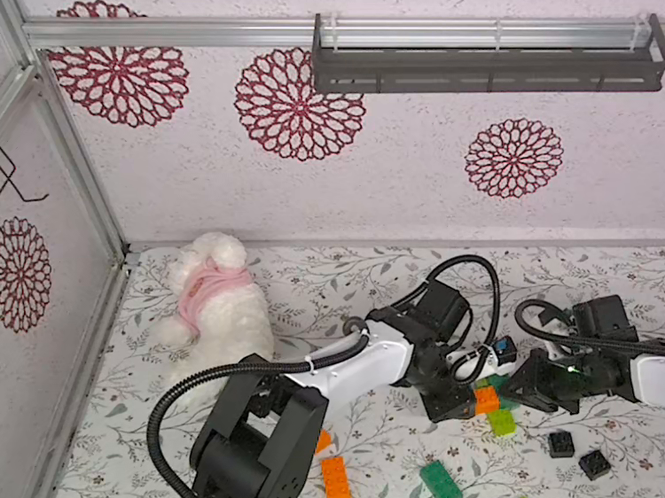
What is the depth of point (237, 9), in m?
0.934
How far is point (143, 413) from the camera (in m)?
1.016
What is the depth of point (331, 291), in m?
1.170
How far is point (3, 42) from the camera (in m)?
0.928
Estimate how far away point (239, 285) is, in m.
1.046
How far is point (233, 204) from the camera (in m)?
1.206
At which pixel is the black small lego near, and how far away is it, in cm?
(595, 465), 94.1 cm
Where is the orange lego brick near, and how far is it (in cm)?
(339, 493), 91.6 cm
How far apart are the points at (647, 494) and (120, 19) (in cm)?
100.8
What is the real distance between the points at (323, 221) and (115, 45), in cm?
44.5
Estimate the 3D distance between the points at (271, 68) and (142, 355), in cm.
50.4
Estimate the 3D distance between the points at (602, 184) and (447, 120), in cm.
31.5
